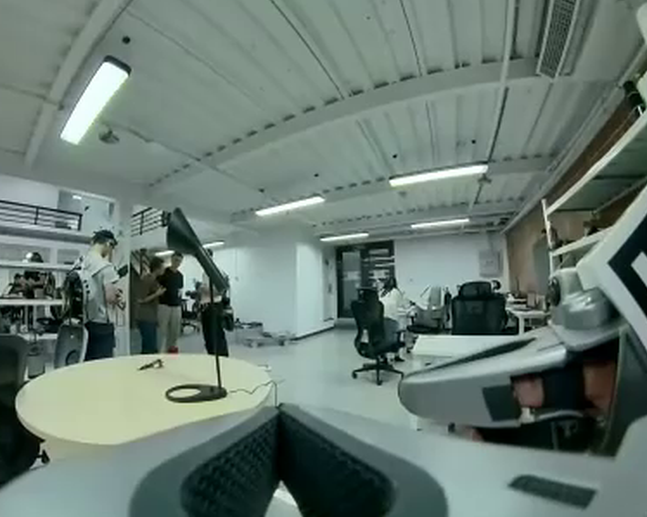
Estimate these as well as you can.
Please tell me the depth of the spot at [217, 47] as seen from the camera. I'd estimate 1.65 meters.
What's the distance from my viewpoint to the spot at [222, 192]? It's 4.52 meters away.
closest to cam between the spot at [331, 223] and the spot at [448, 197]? Going with the spot at [448, 197].
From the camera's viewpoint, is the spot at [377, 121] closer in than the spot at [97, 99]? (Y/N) N
